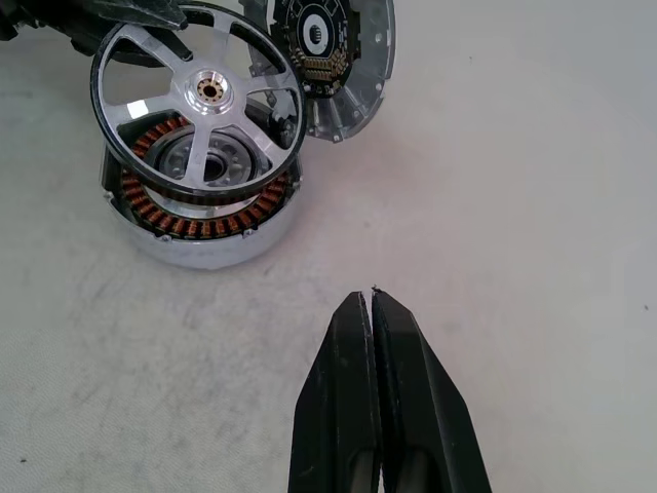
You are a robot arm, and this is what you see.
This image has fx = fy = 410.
- the motor housing at (201,220) distance from lens: 17.7 cm
- the spot at (317,195) minus the lid at (335,57) depth: 5.2 cm
- camera-to-spoked rotor at (197,100) distance: 16.4 cm
- the spot at (66,252) depth (from camera): 18.4 cm
- the spoked rotor at (197,100) to the lid at (335,57) straight line: 5.9 cm
- lens-to-spot at (195,75) distance: 16.2 cm
- depth reading for the spot at (202,189): 16.1 cm
